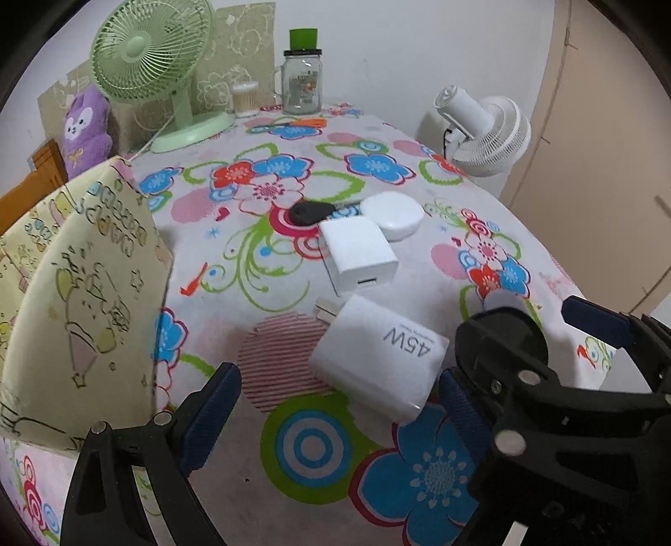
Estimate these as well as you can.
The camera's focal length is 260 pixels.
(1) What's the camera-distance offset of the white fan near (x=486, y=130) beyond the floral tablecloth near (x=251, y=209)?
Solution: Approx. 291mm
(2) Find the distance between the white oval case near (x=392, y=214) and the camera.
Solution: Approx. 189mm
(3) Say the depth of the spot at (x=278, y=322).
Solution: Approx. 149mm
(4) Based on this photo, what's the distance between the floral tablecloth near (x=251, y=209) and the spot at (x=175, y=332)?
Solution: Approx. 127mm
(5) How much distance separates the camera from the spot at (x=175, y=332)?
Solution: Approx. 139mm
